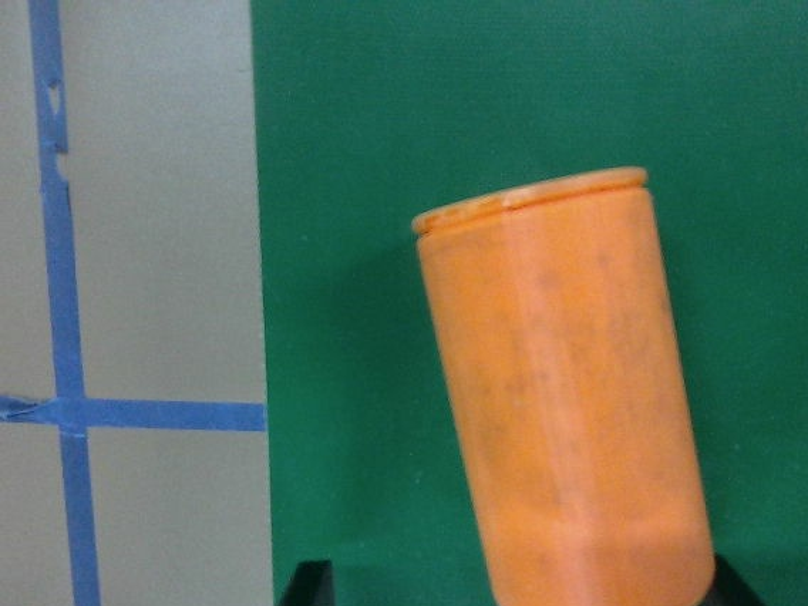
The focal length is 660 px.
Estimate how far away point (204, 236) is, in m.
0.220
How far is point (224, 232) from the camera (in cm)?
21.9
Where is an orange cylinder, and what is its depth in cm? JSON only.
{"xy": [545, 283], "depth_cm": 11.3}
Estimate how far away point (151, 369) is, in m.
0.226
